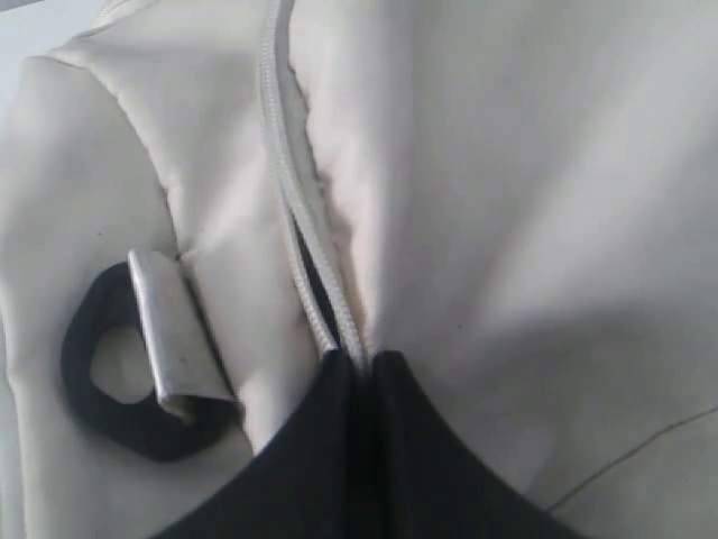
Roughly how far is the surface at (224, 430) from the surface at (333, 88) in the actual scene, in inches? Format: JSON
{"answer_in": 3.6}
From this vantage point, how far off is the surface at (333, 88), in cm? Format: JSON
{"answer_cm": 14.7}
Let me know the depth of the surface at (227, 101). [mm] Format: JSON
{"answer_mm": 175}
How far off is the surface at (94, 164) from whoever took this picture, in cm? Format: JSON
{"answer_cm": 16.9}
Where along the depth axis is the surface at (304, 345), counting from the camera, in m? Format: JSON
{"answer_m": 0.135}
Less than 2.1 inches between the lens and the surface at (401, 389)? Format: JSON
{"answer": false}
